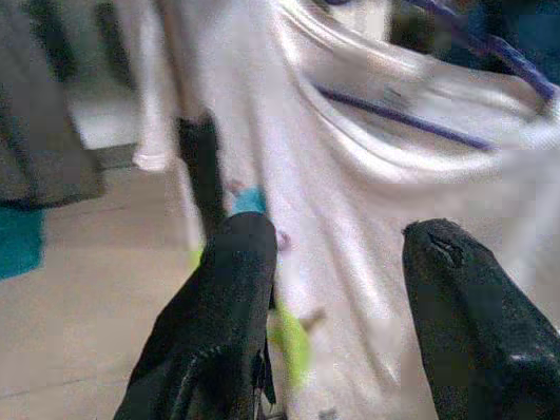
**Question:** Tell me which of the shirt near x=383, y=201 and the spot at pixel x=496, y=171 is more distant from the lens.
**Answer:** shirt near x=383, y=201

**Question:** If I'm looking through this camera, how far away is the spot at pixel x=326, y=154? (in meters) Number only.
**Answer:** 0.314

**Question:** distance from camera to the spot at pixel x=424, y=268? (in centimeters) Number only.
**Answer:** 8.6

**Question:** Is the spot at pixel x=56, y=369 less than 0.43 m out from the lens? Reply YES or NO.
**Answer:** NO.

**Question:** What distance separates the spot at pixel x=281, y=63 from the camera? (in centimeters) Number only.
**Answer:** 29.9

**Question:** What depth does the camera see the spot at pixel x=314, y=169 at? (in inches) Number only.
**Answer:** 12.9

